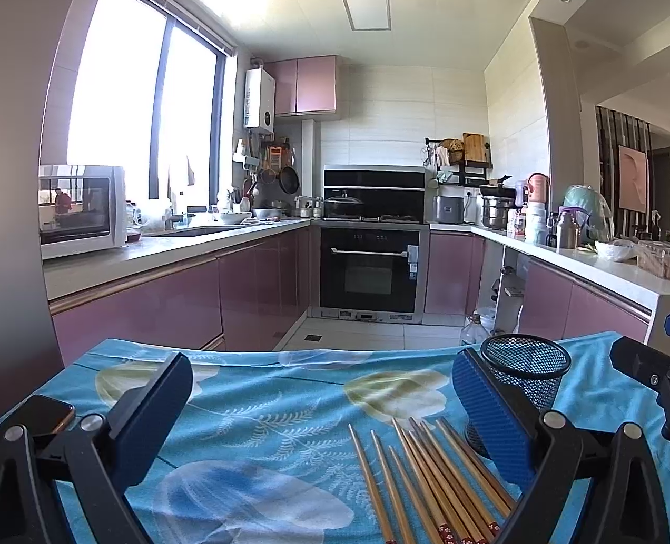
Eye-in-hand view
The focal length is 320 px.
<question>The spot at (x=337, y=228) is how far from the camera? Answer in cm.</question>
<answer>Somewhere near 246 cm.</answer>
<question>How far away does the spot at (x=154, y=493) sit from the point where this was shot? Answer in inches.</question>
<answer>It's roughly 7 in from the lens.</answer>
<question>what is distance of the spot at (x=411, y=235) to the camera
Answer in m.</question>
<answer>I'd say 2.37 m.</answer>
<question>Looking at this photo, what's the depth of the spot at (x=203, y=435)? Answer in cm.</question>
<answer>Around 26 cm.</answer>
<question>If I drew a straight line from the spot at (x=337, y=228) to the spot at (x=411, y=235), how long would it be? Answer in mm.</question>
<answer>approx 560 mm</answer>
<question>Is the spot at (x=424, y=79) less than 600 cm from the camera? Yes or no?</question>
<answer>yes</answer>
